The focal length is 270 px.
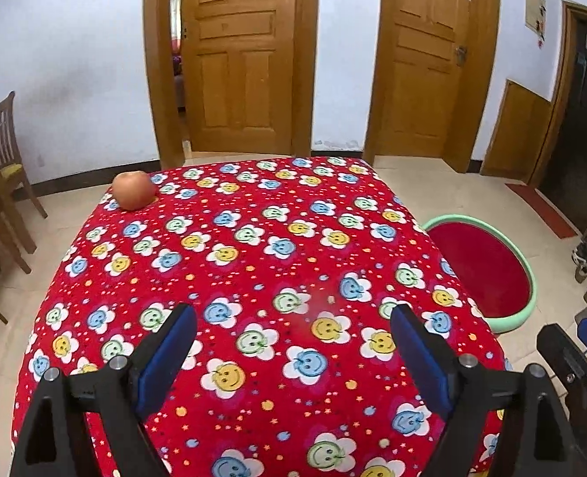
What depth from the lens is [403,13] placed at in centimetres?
120.7

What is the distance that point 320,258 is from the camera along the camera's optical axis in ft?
1.061

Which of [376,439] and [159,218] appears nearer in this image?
[376,439]

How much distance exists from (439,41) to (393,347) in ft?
6.939

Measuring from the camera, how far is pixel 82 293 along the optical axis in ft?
0.838

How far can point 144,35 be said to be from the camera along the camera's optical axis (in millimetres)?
993

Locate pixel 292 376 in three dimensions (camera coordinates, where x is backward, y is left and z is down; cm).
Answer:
(-21.1, 0.1, 11.9)

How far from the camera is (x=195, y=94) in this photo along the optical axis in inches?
63.13

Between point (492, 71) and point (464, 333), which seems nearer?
point (464, 333)

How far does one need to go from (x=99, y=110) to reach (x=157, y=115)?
42.1cm

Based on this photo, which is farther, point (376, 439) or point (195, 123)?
point (195, 123)

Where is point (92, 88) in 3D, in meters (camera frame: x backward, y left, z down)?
(-1.111, 1.236, -0.907)

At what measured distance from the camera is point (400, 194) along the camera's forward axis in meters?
1.525

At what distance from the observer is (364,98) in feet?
4.711

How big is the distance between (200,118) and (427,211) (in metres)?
1.633

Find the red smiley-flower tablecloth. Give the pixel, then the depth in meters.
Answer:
(255,250), 0.331 meters

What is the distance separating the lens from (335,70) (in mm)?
1307

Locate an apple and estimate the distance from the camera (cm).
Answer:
[133,189], 37.4 cm

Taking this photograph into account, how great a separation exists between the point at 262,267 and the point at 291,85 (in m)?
1.558
